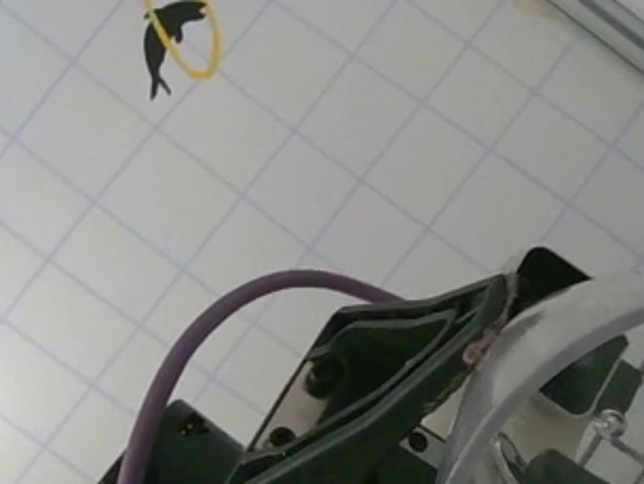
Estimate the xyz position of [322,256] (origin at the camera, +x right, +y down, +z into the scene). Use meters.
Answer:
(0.002, 0.013, 0.744)

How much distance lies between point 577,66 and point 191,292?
0.406 m

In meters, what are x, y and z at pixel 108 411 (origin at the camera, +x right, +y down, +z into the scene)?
(-0.184, 0.148, 0.742)

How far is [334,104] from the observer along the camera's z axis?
29.68 inches

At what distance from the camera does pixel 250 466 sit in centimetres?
18.4

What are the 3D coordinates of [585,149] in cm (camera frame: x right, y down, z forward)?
(24.2, -8.5, 73.8)

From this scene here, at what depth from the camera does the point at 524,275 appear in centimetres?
24.5

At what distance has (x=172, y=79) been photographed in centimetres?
76.3

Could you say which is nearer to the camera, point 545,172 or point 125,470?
point 125,470

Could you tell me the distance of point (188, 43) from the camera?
0.764m

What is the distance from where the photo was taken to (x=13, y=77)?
769 mm

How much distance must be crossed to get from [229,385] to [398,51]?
335 millimetres

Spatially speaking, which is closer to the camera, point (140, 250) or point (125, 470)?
point (125, 470)

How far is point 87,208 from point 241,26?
21.3 centimetres

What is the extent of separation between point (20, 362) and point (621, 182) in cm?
55.9

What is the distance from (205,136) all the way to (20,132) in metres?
0.163

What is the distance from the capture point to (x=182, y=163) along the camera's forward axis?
2.482 ft

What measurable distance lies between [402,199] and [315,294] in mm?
115

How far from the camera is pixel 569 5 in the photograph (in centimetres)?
72.4

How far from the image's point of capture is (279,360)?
738 mm

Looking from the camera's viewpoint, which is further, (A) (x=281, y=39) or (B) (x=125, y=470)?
(A) (x=281, y=39)
